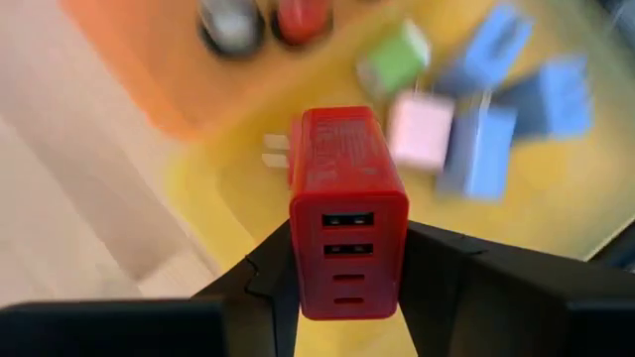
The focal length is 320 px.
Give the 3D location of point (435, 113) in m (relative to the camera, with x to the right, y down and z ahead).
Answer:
(0.080, -0.043, 0.216)

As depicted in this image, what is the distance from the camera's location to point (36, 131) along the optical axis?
219 millimetres

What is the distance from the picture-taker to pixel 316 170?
0.080m

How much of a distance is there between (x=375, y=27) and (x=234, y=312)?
24.7cm

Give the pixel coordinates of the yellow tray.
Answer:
(248, 207)

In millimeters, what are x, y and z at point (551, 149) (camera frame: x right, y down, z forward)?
(188, -23, 256)

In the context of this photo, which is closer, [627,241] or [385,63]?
[385,63]

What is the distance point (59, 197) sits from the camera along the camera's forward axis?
219 mm

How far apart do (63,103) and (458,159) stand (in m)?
0.273

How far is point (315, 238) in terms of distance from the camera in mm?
77

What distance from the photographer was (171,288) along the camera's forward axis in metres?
0.225

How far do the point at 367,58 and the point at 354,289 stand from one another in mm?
167

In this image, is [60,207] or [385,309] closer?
[385,309]

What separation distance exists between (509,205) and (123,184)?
0.289 m

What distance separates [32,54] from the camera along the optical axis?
220 mm

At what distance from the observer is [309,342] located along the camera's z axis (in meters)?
0.234

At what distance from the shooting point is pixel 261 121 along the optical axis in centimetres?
23.4

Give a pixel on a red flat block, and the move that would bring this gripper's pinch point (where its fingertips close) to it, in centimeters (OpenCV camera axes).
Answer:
(346, 188), offset (-0.4, -1.6, -3.6)
